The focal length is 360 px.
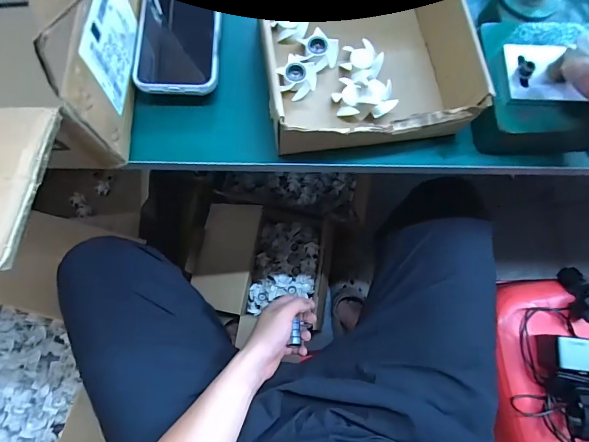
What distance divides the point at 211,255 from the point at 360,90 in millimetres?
635

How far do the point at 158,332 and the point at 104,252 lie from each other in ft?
0.472

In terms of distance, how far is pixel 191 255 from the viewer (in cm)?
92.0

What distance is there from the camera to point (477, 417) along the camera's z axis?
44.2 centimetres

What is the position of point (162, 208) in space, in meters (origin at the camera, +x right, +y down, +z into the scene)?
(-0.364, -0.033, 0.987)

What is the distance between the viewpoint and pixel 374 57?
394 millimetres

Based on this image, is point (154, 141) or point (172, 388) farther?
point (172, 388)

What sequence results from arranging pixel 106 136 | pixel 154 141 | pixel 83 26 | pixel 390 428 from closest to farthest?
pixel 83 26 < pixel 106 136 < pixel 154 141 < pixel 390 428

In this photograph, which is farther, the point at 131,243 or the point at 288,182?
the point at 288,182

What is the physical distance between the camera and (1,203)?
21.7cm

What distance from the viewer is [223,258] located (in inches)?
34.34

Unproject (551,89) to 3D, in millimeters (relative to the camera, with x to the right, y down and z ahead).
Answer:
(250, -128, 354)

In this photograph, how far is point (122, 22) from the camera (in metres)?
0.342

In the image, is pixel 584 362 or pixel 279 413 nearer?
pixel 279 413

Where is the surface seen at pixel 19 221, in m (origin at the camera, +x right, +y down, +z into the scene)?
(-0.166, 0.000, 0.214)

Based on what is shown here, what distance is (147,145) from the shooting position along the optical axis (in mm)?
371

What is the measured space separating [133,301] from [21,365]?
405mm

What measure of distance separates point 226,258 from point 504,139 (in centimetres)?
64.2

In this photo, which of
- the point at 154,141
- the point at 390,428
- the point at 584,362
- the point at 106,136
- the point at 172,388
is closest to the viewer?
the point at 106,136

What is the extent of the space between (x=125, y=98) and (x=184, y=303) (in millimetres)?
308

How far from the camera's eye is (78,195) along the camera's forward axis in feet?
3.499

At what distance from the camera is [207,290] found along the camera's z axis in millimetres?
863

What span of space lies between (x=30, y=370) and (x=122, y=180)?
0.599 m
